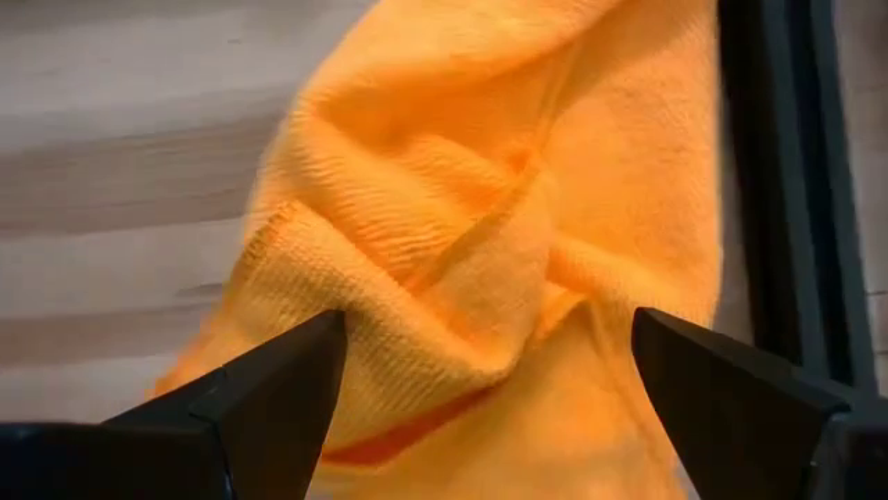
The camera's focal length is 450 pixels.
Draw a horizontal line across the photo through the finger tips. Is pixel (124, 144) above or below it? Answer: Above.
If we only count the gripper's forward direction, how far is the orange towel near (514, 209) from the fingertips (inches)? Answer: 1.0 in.
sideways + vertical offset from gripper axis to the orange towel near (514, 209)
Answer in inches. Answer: 0.2 in right, 0.9 in up.
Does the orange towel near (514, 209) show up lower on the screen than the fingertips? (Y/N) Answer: N.
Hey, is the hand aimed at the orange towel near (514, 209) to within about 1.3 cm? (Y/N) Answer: N.
